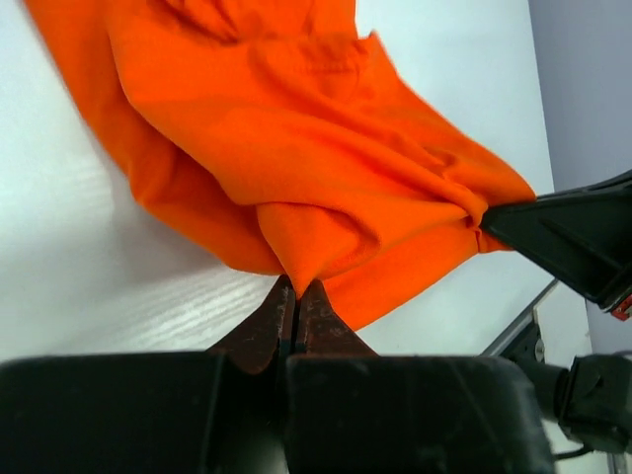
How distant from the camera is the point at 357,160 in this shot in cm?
19.0

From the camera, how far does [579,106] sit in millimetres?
570

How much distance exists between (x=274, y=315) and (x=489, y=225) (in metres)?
0.185

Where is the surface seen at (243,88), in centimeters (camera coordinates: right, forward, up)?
(-4.3, 21.7, 8.7)

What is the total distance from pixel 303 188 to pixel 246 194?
0.025 metres

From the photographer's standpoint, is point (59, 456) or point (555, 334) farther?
point (555, 334)

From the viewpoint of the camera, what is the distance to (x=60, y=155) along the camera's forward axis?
0.183 meters

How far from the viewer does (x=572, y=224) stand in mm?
225

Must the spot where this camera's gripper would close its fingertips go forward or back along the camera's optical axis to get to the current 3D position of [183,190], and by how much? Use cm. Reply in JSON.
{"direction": "forward", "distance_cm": 4.9}

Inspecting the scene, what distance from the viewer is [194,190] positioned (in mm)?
198

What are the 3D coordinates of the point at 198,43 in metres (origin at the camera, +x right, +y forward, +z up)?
(-0.066, 0.211, 0.109)

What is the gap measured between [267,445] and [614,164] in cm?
68.2

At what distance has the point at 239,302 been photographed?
0.798 feet

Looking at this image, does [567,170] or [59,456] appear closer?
[59,456]

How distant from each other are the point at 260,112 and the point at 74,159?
0.094 m

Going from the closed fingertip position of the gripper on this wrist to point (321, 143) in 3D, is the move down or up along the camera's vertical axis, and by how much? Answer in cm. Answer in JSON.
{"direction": "up", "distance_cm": 6.4}

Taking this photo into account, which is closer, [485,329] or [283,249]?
[283,249]

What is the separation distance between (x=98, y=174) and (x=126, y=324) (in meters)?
0.078

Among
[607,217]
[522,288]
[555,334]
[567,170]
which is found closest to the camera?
[607,217]

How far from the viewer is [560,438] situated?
55.0 centimetres

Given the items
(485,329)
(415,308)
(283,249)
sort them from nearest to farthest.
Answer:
(283,249) < (415,308) < (485,329)

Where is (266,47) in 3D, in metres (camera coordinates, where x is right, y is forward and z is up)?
(-0.031, 0.226, 0.114)

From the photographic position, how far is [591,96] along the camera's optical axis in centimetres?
55.7

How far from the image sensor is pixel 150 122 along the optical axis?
0.180 meters

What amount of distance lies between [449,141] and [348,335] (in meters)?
0.188

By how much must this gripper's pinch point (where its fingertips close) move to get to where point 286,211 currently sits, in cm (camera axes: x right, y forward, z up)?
(-0.7, 0.1, 2.8)

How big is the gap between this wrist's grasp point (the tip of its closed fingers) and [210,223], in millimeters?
65
